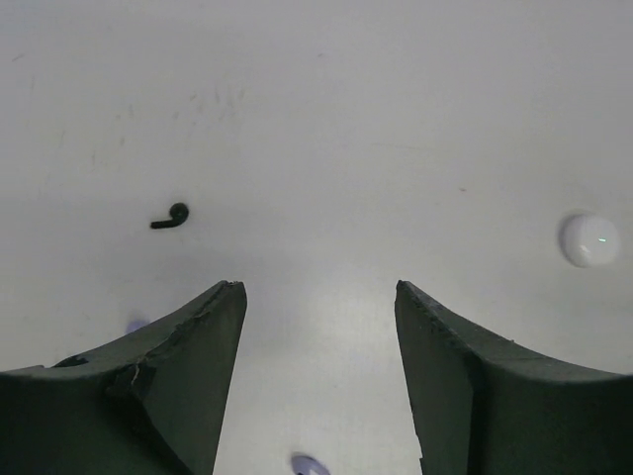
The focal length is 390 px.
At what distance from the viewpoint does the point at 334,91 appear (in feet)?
1.125

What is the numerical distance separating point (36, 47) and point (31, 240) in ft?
0.519

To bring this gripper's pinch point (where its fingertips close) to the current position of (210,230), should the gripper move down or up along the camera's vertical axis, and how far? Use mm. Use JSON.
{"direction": "up", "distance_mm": 27}

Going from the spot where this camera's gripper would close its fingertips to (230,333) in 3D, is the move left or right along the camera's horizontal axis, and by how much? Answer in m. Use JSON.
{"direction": "left", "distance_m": 0.029}

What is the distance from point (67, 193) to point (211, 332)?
10.30 inches

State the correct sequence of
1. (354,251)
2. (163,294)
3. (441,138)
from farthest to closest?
(441,138) → (354,251) → (163,294)

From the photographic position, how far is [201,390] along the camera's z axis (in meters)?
0.102

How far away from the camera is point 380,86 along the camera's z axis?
0.349m

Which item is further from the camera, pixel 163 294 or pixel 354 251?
pixel 354 251

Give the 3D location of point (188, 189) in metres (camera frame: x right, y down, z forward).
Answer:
(-0.105, -0.042, 0.315)

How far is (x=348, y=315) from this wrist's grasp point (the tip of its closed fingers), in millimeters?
180

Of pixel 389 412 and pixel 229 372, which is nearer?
pixel 229 372

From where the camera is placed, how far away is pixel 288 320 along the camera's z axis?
12.40 inches

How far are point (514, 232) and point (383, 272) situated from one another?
0.131m

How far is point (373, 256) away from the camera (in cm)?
33.1

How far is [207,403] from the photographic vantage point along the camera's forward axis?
107 millimetres

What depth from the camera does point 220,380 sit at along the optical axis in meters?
0.119

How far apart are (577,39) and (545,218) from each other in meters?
0.190

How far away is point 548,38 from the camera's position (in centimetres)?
38.1

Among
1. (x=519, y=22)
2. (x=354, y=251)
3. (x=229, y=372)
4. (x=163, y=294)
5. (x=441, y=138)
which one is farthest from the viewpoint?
(x=519, y=22)

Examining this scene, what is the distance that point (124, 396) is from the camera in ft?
0.205

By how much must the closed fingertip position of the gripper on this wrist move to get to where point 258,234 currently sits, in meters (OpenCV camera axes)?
(-0.048, -0.024, 0.170)

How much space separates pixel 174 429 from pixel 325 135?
11.37 inches

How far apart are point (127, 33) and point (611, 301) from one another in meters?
0.494

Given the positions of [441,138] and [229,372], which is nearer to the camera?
[229,372]

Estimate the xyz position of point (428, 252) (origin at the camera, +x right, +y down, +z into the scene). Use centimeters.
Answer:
(9.7, 1.0, 33.8)

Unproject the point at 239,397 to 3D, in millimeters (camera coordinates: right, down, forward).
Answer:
(-60, 122, 303)
